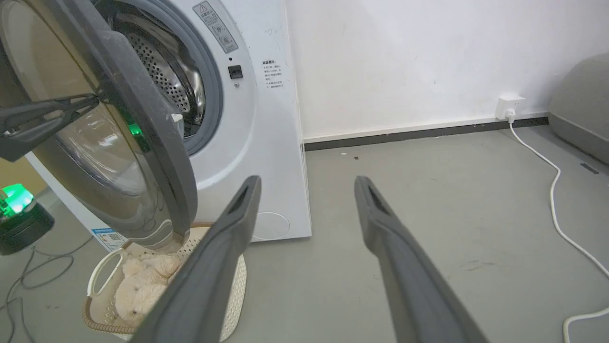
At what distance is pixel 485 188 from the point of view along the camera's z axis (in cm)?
76.4

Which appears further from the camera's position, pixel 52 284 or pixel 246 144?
pixel 52 284

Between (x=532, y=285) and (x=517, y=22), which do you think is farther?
(x=517, y=22)

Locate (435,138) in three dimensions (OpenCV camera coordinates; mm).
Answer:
(598, -145, 1052)

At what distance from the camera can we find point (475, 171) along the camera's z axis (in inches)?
33.08

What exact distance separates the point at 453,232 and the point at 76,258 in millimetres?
1163

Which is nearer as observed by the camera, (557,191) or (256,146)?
(256,146)

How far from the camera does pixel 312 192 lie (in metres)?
0.846

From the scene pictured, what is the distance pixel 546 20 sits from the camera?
803mm

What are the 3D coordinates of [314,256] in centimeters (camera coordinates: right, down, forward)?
(2.7, 23.5, 63.6)

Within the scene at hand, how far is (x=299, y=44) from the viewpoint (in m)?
0.827

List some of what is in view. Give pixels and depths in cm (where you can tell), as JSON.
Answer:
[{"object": "plush toy", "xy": [138, 286], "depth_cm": 45.2}, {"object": "steel drum", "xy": [166, 81], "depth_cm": 77.2}, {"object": "cream basket", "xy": [238, 286]}, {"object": "wall socket", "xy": [508, 103], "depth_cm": 95.7}]

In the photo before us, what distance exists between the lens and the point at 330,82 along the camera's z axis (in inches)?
35.63

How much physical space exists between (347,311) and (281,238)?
245mm

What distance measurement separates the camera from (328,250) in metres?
0.644

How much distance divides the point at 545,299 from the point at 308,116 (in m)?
0.883

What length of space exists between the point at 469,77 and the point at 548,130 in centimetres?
46.6

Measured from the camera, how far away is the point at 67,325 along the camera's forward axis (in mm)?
534
